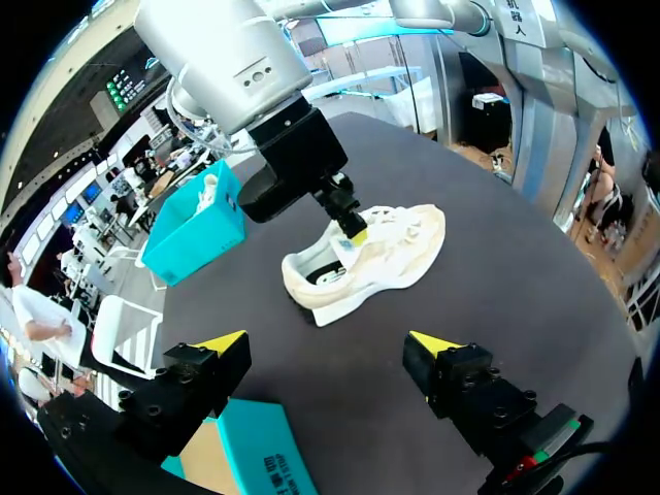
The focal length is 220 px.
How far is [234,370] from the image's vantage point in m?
0.085

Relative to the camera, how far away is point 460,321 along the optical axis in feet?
0.882

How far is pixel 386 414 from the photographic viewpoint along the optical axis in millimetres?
225

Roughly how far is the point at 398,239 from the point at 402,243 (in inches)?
0.72

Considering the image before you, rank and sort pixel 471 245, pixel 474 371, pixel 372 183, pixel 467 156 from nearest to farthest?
1. pixel 474 371
2. pixel 471 245
3. pixel 372 183
4. pixel 467 156

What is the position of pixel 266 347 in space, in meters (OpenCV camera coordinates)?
(-0.106, 0.164, 0.344)

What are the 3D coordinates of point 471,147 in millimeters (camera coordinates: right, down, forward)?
(1490, -1085, 1710)

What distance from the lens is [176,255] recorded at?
1.590 feet

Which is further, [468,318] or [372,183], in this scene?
[372,183]

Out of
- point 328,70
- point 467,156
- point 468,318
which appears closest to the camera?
point 468,318

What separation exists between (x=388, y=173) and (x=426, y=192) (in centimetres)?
12.8

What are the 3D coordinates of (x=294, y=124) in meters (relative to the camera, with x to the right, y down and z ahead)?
(-0.028, -0.106, 0.156)

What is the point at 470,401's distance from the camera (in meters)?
0.045

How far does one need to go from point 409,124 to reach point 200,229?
2232 millimetres

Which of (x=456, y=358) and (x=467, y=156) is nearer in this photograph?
(x=456, y=358)

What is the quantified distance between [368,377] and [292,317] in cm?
16.8

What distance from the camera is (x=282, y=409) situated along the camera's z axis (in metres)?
0.260

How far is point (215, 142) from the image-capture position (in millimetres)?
2056

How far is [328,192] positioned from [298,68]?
0.118 m

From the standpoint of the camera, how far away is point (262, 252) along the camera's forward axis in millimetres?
496

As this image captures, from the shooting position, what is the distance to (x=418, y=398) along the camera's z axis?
0.225 m

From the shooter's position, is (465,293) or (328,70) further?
(328,70)

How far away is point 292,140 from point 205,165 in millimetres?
2091
